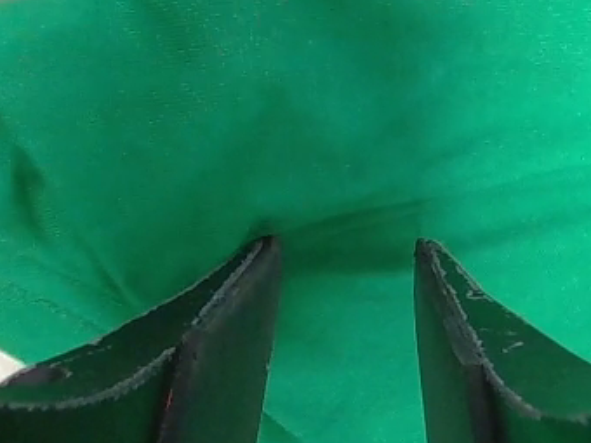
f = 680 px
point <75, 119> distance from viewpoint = 0.135 m
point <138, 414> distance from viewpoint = 0.068 m
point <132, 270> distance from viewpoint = 0.152 m
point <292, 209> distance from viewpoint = 0.156 m
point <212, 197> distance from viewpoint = 0.150 m
